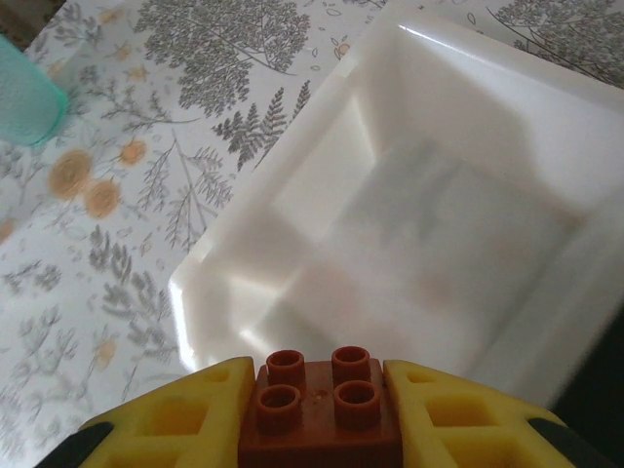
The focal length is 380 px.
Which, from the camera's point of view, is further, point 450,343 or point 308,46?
point 308,46

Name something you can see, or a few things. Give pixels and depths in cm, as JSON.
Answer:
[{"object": "orange brick", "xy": [317, 402], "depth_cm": 8.1}]

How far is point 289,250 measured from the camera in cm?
20.1

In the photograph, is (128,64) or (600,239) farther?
(128,64)

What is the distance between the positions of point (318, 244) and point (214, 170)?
8.9 cm

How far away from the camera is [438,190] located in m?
0.20

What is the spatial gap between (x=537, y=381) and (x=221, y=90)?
9.69 inches

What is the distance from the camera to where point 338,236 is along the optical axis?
0.21 metres

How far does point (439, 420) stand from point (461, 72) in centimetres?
13.0

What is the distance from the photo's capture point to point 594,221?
0.15 metres

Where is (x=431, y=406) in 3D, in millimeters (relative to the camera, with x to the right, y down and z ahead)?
(22, 32, 70)

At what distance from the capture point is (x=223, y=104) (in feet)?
0.85

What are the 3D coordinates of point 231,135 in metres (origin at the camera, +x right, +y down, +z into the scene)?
(-0.055, -0.065, 0.250)

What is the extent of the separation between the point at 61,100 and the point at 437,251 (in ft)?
0.98

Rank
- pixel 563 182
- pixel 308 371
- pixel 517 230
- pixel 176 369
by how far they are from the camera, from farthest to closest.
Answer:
1. pixel 176 369
2. pixel 517 230
3. pixel 563 182
4. pixel 308 371

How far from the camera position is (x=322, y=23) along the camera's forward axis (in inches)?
9.97

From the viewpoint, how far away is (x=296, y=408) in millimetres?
74

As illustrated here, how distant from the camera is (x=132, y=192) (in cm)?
26.1
